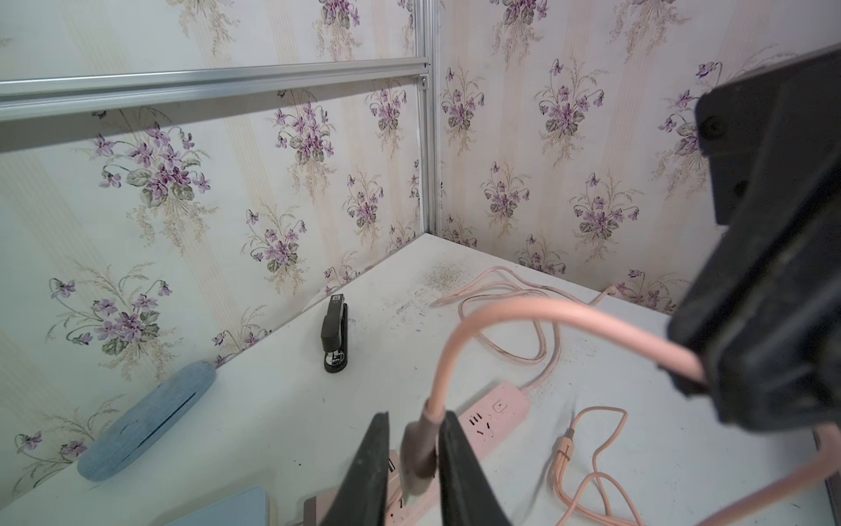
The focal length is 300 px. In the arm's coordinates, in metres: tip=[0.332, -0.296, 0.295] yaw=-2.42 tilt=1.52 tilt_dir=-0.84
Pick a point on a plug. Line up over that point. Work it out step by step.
Plug: at (418, 450)
Spot straight below the gripper: (416, 426)
Error right in the image ≈ 0.000 m
Error up in the image ≈ -0.006 m
Image right, in the arm's axes = (cos(yaw), sin(yaw)) = (cos(-2.42), sin(-2.42)) = (-0.751, -0.661)
Image up, in the arm's axes = (-sin(yaw), cos(yaw)) = (0.661, -0.751)
Move = error right × image right + error up × image up = 0.000 × (-0.751, -0.661) + (-0.006) × (0.661, -0.751) = (-0.004, 0.005) m
Target = tip + move = (0.332, -0.296) + (-0.004, 0.005) = (0.328, -0.291) m
Length of the move = √((-0.004)² + 0.005²) = 0.006 m
Lined up to begin with (within 0.02 m)? 0.006 < 0.02, so yes
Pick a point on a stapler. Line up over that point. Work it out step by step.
Stapler: at (334, 336)
Spot straight below the gripper: (416, 426)
Error right in the image ≈ -0.141 m
Error up in the image ≈ 0.277 m
Image right, in the arm's axes = (cos(yaw), sin(yaw)) = (cos(-2.42), sin(-2.42)) = (-0.751, -0.661)
Image up, in the arm's axes = (-sin(yaw), cos(yaw)) = (0.661, -0.751)
Move = error right × image right + error up × image up = -0.141 × (-0.751, -0.661) + 0.277 × (0.661, -0.751) = (0.289, -0.115) m
Target = tip + move = (0.332, -0.296) + (0.289, -0.115) = (0.621, -0.411) m
Length of the move = √(0.289² + (-0.115)²) = 0.311 m
Lined up to begin with (within 0.02 m)? 0.311 ≥ 0.02, so no
